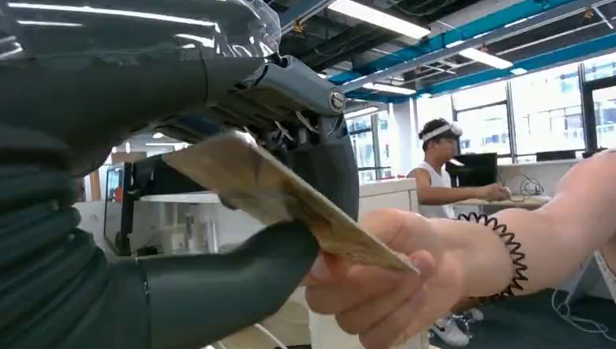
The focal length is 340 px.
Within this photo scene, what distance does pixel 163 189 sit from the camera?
0.94 meters

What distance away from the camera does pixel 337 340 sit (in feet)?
1.27

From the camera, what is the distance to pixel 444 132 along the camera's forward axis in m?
1.99

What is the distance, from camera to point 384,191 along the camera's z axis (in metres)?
0.47
